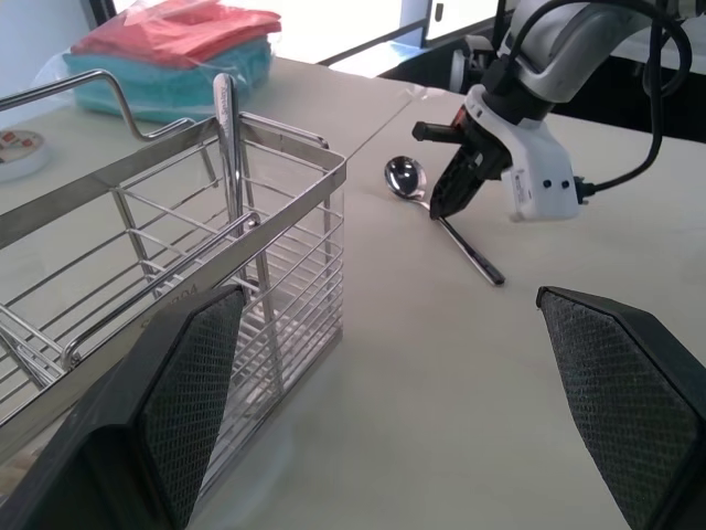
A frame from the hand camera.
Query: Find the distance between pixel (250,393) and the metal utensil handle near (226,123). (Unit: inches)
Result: 5.8 inches
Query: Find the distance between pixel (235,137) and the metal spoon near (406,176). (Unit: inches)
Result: 8.7 inches
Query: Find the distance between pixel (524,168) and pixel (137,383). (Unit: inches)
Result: 10.9 inches
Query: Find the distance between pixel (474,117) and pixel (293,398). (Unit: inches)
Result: 9.0 inches
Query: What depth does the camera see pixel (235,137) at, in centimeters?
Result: 23.0 centimeters
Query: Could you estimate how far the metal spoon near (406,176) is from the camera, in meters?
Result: 0.419 meters
